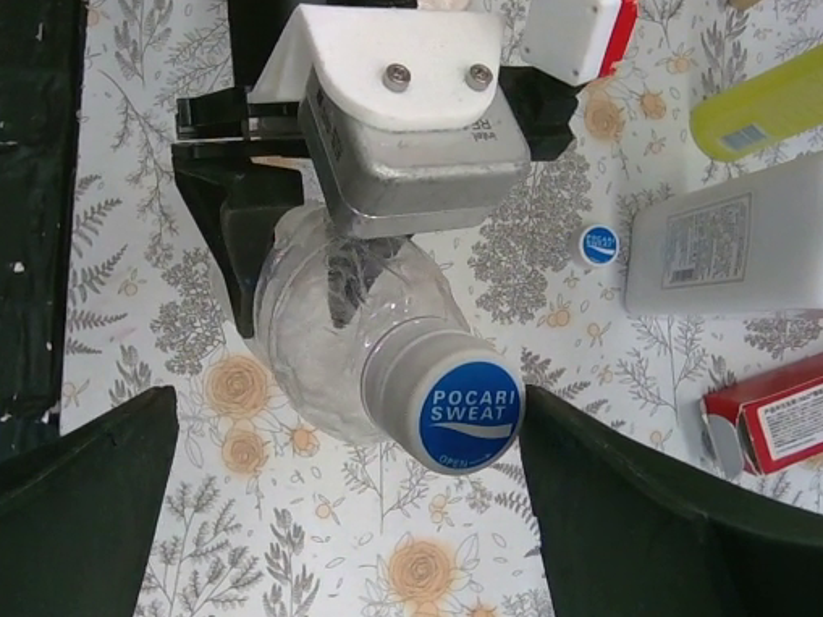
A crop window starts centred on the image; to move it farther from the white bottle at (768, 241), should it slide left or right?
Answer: left
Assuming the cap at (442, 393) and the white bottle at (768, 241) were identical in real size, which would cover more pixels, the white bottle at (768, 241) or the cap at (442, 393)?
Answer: the cap
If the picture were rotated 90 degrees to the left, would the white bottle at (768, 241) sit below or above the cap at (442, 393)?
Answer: above
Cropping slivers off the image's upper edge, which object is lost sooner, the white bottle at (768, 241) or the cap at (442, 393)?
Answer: the white bottle
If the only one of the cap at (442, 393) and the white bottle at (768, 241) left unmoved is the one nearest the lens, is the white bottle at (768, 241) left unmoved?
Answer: no
